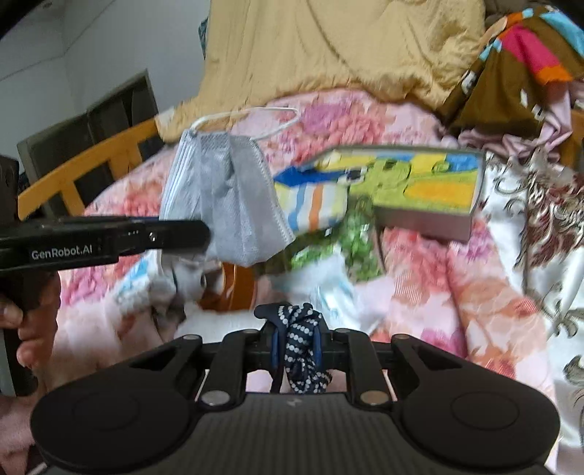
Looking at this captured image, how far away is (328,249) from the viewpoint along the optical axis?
0.277 metres

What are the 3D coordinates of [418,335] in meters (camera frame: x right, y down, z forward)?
(0.109, 0.072, 0.216)

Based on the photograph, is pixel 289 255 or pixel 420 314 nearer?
pixel 420 314

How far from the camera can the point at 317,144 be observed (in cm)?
64.5

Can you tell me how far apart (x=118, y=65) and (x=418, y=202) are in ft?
6.934

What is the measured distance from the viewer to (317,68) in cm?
69.7

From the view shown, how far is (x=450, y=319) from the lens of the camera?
0.706 feet

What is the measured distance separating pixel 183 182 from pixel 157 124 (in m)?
0.820

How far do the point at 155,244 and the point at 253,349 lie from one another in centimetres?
9.7

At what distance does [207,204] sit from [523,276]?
309 mm

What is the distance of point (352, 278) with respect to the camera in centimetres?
28.9

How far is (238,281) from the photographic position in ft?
0.940

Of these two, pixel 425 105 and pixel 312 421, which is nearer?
pixel 312 421

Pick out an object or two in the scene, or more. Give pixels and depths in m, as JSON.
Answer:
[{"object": "shallow grey box", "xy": [420, 223], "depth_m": 0.297}]

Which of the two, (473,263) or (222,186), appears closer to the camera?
(222,186)

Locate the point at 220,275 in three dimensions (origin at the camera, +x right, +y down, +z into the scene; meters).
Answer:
(-0.081, 0.023, 0.284)

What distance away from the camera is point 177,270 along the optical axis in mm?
270

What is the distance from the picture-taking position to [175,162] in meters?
0.168
